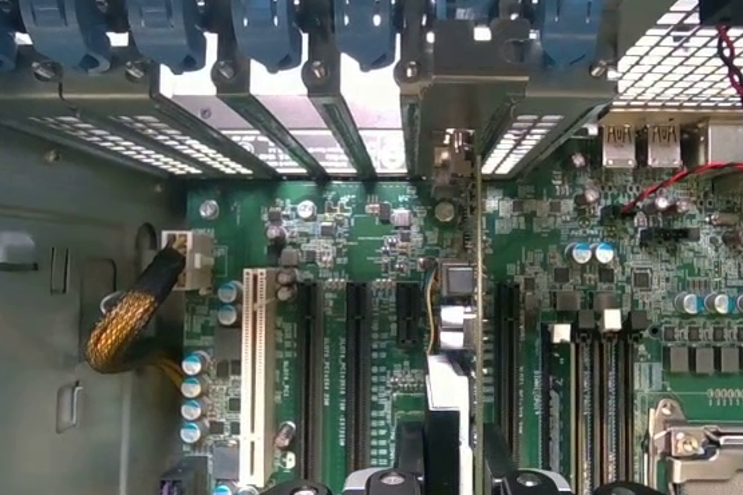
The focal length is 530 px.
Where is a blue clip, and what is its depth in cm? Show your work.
Location: (363, 18)
Opposite edges: (335, 22), (394, 19)
Apparent size = sqrt((394 - 335)^2 + (22 - 19)^2) = 59 px
Physical size: about 1.2 cm
Distance from the camera = focal length * physical size / apparent size = 530 * 1.2 / 59 = 10.8 cm
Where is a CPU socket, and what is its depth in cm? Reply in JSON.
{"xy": [738, 458], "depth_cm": 21.1}
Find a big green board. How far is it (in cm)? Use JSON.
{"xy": [370, 224], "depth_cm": 22.4}
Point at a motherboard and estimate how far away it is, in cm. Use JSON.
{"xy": [624, 277], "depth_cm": 22.0}
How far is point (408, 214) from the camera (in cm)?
22.4
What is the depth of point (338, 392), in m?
0.220
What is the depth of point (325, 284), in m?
0.223
